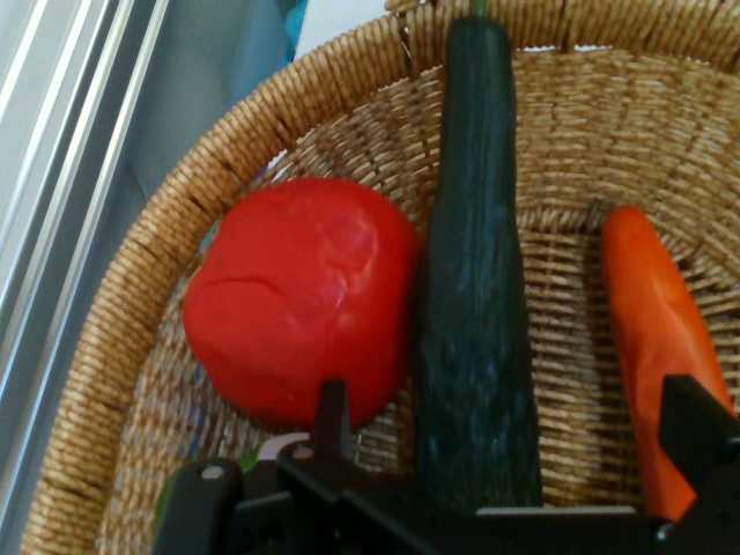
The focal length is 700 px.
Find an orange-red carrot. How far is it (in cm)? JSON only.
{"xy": [661, 334], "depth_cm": 20.9}
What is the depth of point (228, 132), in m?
0.21
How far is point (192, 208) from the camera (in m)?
0.22
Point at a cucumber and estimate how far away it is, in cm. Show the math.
Location: (474, 404)
Opposite edges: (422, 267), (520, 261)
Size in the image = sqrt((520 - 422)^2 + (267 - 261)^2) = 98 px
Physical size: about 2.7 cm
Distance from the camera = focal length * physical size / size in the image = 700 * 2.7 / 98 = 19.3 cm
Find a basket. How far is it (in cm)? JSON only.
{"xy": [633, 120], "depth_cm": 23.1}
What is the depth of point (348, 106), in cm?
22.8
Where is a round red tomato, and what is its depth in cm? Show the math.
Location: (298, 294)
Opposite edges: (287, 424), (310, 178)
Size in the image = sqrt((310 - 287)^2 + (424 - 178)^2) = 247 px
Physical size: about 7.4 cm
Distance from the camera = focal length * physical size / size in the image = 700 * 7.4 / 247 = 21.0 cm
